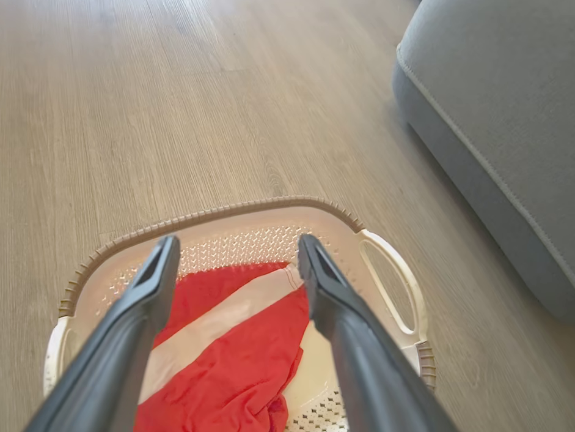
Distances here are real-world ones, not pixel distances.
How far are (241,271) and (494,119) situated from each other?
410 millimetres

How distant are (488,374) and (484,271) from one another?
0.159m

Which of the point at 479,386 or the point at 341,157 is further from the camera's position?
the point at 341,157

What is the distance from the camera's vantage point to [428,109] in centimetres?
53.3

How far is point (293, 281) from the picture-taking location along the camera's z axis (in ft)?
1.357

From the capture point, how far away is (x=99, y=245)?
391 mm

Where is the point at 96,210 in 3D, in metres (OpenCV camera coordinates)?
(-0.284, -0.007, 0.413)

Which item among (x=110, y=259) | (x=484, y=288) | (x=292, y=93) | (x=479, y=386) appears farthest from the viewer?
(x=292, y=93)

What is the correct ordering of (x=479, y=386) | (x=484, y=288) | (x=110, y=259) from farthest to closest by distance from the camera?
(x=484, y=288), (x=479, y=386), (x=110, y=259)

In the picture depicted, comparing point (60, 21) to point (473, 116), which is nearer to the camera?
point (473, 116)

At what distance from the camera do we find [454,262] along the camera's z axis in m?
0.528

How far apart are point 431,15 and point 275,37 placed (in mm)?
371

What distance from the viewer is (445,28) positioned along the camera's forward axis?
1.520 ft

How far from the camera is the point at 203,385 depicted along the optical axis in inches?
12.50

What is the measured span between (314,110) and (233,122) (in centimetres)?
17.8

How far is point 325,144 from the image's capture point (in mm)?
587

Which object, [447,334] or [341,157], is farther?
[341,157]

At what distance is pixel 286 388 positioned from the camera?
35.8 cm

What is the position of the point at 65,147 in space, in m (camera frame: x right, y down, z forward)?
(-0.367, -0.114, 0.447)

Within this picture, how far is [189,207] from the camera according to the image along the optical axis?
453mm

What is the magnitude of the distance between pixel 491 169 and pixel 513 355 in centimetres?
27.6

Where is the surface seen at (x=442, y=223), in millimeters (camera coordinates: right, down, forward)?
(270, 13, 561)

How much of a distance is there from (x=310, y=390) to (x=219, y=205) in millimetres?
281
